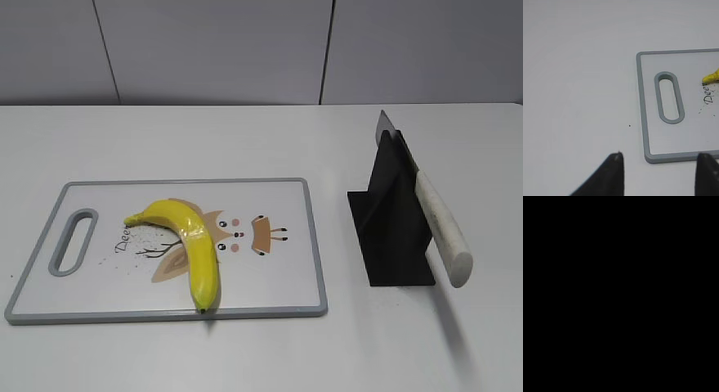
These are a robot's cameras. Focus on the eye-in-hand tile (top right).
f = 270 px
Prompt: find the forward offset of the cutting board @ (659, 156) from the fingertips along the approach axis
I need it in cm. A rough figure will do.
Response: Around 23 cm.

